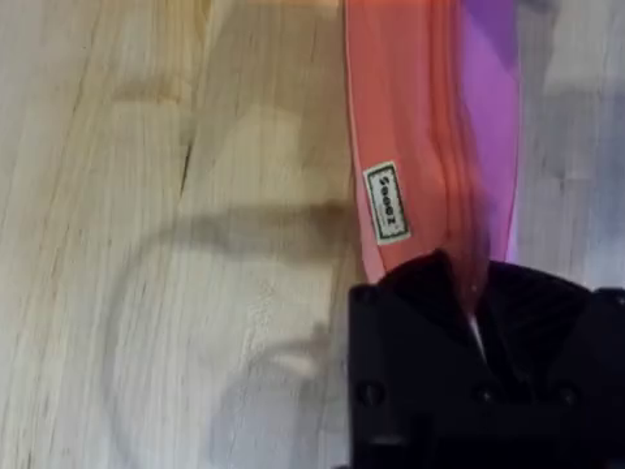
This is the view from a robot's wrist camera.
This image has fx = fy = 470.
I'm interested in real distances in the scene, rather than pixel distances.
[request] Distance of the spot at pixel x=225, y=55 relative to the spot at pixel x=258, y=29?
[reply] About 2.4 cm
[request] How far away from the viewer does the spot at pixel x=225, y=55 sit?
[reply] About 27.4 cm
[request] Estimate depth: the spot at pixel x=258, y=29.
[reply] About 27.5 cm
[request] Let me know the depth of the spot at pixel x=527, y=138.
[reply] About 26.2 cm
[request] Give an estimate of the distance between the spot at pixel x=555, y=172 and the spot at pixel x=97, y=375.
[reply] About 27.3 cm
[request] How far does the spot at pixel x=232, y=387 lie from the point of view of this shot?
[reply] About 25.4 cm
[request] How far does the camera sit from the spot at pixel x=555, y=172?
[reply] About 26.0 cm
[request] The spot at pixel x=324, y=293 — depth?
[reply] About 25.7 cm
